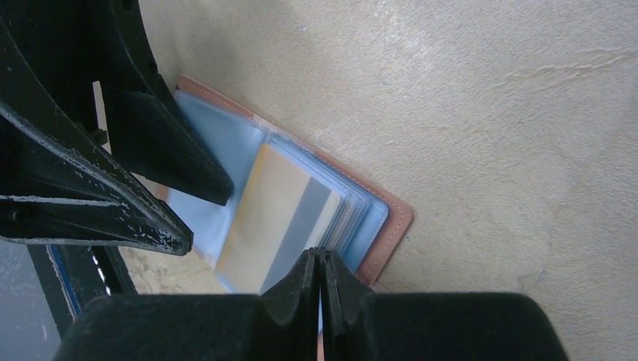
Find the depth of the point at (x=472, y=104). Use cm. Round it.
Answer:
13
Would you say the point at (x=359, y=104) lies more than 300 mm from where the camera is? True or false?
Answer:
False
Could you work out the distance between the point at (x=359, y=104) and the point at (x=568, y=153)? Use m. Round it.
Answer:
0.09
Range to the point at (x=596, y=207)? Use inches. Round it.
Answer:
5
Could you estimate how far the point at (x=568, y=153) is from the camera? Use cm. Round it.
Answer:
12
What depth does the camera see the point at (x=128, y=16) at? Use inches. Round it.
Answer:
6
